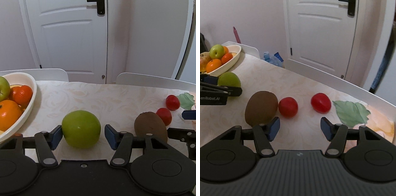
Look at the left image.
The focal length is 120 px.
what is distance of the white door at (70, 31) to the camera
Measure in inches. That's 37.6in.
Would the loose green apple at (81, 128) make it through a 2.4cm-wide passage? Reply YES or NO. NO
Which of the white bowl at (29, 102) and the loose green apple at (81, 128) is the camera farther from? The white bowl.
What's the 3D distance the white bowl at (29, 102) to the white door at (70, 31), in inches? approx 39.4in
